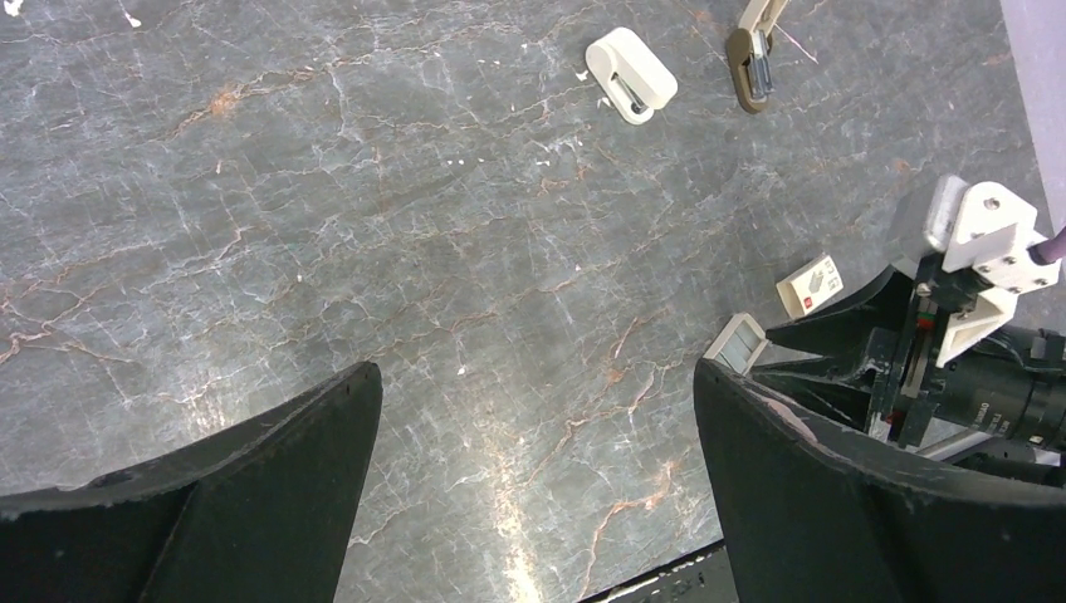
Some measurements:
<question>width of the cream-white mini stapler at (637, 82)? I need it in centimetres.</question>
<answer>4.3 centimeters.</answer>
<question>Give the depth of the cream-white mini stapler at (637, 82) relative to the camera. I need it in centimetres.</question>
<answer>37.3 centimeters.</answer>
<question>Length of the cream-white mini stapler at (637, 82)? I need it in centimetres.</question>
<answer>6.1 centimeters.</answer>
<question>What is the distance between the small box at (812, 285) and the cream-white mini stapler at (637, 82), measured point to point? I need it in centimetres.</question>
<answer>21.5 centimeters.</answer>
